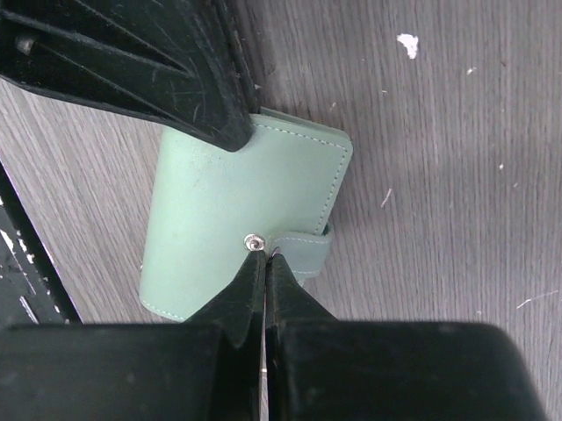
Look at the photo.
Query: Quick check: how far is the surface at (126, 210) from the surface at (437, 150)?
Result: 147 millimetres
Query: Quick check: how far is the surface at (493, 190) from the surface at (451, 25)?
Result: 74 millimetres
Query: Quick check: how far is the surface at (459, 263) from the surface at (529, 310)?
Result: 49 millimetres
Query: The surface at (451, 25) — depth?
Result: 147 millimetres
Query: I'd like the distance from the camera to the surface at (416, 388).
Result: 30 millimetres
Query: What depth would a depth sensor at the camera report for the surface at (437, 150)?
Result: 166 millimetres
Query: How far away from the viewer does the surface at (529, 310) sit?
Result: 197 millimetres
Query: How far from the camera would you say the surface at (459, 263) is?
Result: 187 millimetres
